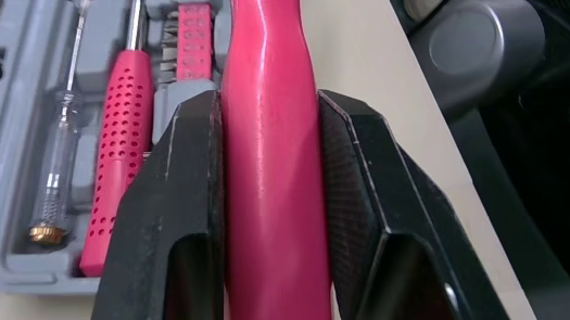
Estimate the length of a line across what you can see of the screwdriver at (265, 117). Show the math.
Real size ≈ 1.9 cm
Edge pixels: (222, 117), (318, 117)
Size in the image = 318 - 222 = 96 px
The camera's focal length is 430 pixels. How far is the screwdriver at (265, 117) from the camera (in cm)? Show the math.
Depth = focal length × real size / size in the image = 430 × 1.9 / 96 = 8.5 cm
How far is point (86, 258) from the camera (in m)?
0.154
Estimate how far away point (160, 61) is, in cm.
21.0
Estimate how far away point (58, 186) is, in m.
0.175
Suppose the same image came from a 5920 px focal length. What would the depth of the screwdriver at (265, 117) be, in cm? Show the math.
Depth = focal length × real size / size in the image = 5920 × 1.9 / 96 = 117.2 cm
